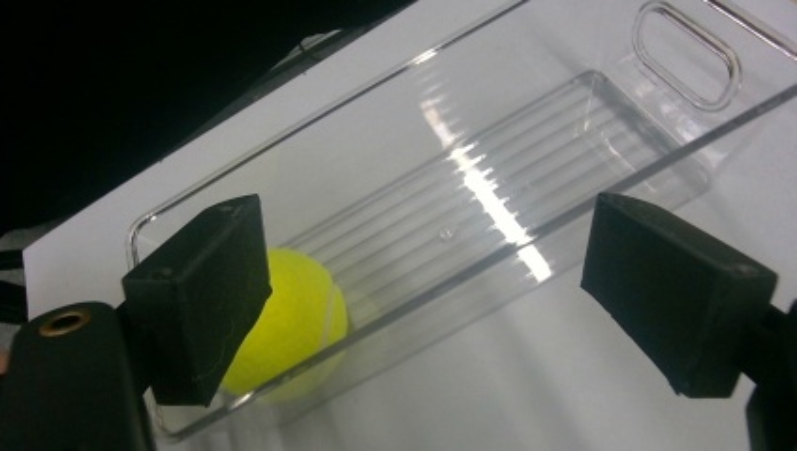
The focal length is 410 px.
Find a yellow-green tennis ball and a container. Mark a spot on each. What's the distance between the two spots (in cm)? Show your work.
Yellow-green tennis ball: pixel (303, 322), depth ≈ 16.5 cm
Container: pixel (427, 186), depth ≈ 23.7 cm
Difference across the image ≈ 8.3 cm
Depth difference = 23.7 − 16.5 = 7.2 cm
Straight-line distance = √(difference across the image² + depth difference²) = √(8.3² + 7.2²) = 11.0 cm
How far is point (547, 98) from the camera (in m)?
0.237
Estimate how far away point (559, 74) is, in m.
0.237
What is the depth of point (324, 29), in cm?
126.0
